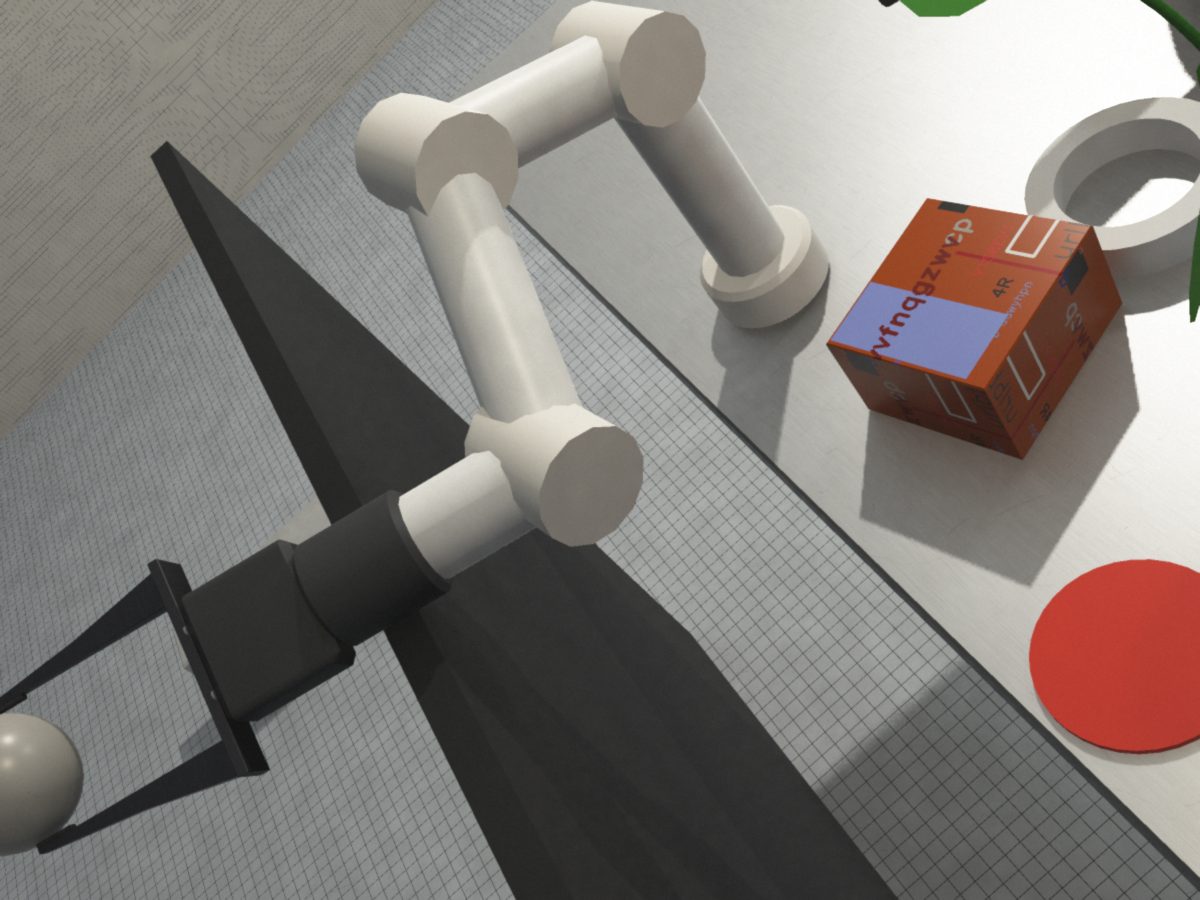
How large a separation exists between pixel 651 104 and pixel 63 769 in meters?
0.439

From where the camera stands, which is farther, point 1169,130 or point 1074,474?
point 1169,130

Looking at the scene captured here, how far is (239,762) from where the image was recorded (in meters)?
0.572

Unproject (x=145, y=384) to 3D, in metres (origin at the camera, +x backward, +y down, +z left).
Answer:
(-3.004, -0.157, 1.087)

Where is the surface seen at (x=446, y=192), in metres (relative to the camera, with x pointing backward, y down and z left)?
(-0.597, -0.122, 0.073)

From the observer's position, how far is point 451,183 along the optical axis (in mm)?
598

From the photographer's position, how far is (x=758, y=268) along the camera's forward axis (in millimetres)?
762

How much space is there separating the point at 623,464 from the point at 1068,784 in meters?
1.009

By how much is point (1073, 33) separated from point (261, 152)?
2787mm

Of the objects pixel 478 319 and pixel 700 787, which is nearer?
pixel 478 319

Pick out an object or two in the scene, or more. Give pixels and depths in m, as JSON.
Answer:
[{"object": "coaster", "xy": [1123, 656], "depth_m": 0.549}, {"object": "box", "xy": [978, 323], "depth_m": 0.616}]

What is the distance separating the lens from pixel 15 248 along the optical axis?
305.7 cm

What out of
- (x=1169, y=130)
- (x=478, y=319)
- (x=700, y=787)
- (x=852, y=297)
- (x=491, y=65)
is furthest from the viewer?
(x=491, y=65)

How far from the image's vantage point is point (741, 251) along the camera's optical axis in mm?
750

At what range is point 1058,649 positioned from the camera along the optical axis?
1.859 ft

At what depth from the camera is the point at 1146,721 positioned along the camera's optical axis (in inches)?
20.83

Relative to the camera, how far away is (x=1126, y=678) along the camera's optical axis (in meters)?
0.543

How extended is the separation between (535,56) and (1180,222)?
2.140 feet
